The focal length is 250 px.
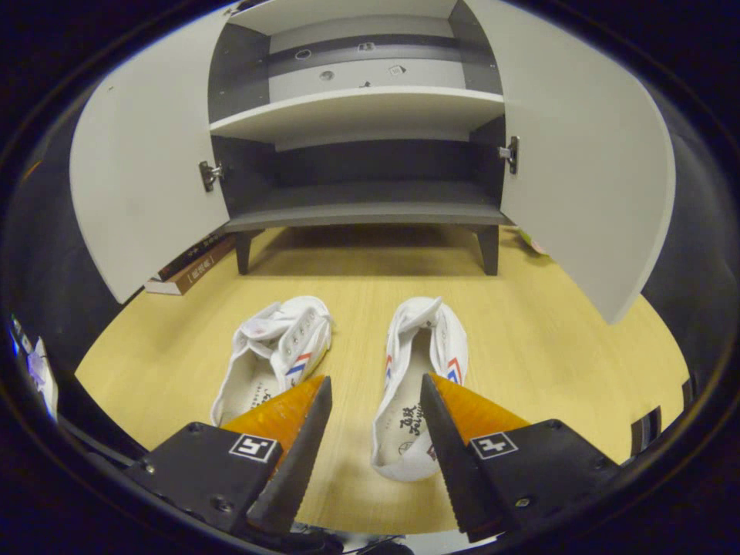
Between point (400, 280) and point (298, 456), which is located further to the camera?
point (400, 280)

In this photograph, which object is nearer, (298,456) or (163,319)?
(298,456)

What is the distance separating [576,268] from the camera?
164mm

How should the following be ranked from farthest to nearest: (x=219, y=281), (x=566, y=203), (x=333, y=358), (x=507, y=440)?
(x=219, y=281) > (x=333, y=358) > (x=566, y=203) > (x=507, y=440)

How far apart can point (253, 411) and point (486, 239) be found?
0.397 m

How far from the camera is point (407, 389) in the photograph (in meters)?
0.223

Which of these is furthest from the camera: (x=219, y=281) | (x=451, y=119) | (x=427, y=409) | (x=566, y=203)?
(x=219, y=281)

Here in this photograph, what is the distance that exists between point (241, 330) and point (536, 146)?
1.214ft

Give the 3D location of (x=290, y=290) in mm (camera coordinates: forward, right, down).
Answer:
(397, -132, 24)

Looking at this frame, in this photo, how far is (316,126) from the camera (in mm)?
391

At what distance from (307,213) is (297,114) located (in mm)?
194

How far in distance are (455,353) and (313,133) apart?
0.546 metres

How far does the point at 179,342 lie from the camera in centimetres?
30.0

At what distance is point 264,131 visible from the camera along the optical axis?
1.196 ft

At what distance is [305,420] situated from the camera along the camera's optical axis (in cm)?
9.3

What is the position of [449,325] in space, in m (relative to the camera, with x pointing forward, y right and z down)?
(0.238, 0.081, 0.055)

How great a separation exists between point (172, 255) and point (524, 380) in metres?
0.481

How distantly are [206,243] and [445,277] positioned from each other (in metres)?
0.535

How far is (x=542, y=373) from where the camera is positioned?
0.219 m

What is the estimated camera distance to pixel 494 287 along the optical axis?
364 millimetres

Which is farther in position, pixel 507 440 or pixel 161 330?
pixel 161 330

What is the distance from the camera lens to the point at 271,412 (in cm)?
9.5

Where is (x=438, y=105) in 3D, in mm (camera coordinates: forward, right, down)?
(268, 101, -288)
